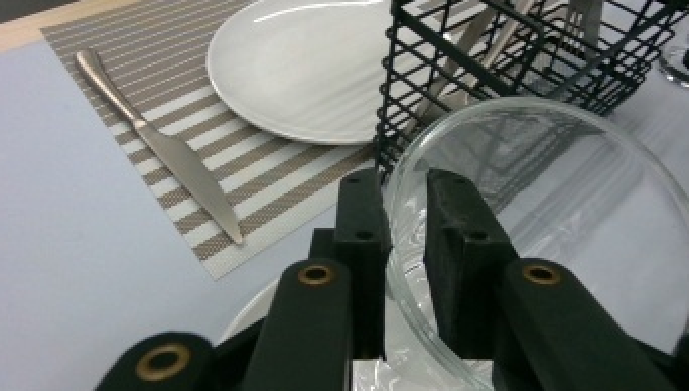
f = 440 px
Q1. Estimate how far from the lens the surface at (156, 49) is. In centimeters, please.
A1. 37.2 centimeters

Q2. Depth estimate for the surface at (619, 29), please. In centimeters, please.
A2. 41.6 centimeters

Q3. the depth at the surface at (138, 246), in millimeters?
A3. 259 millimeters

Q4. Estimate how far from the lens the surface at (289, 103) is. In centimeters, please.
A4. 32.5 centimeters

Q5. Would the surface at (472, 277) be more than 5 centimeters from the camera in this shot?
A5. yes

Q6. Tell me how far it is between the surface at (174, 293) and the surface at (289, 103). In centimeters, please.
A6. 15.5 centimeters

